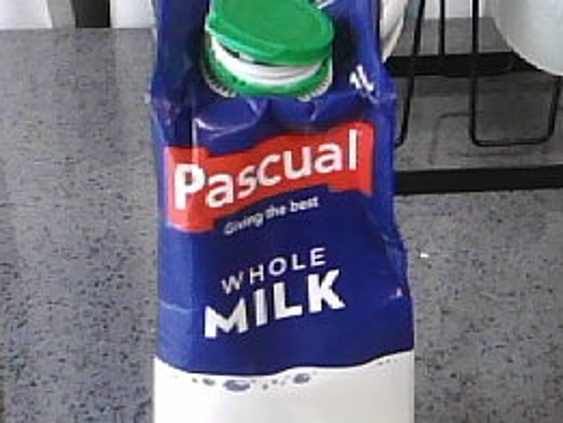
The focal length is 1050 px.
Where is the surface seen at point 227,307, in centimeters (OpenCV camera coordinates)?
(-1.3, 2.3, 25.5)

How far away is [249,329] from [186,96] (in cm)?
6.0

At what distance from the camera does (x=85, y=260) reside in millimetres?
483

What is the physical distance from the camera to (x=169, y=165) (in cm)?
23.8

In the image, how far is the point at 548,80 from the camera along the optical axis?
2.003 feet

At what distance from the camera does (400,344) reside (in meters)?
0.27

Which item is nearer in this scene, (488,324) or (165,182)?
(165,182)

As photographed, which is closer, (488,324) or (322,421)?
(322,421)

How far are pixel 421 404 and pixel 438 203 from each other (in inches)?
5.29

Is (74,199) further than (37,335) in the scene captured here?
Yes

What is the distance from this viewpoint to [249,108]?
0.786 ft

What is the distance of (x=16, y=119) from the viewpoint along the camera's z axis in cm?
58.8

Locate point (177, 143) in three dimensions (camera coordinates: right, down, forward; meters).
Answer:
(-0.023, -0.015, 0.237)

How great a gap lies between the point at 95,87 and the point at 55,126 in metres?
0.05

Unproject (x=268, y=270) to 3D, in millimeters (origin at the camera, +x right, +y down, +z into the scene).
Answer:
(-3, 14, 258)

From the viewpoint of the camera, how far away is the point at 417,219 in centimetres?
50.4

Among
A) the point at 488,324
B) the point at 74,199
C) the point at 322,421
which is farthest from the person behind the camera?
the point at 74,199

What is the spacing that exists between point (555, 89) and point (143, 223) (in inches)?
9.05

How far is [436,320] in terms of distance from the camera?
445 millimetres

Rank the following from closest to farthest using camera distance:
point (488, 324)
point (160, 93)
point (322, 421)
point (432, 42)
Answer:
point (160, 93)
point (322, 421)
point (488, 324)
point (432, 42)

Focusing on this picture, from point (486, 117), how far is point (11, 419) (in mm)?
300

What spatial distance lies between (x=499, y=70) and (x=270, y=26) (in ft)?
1.31

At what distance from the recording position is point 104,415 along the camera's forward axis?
407 mm
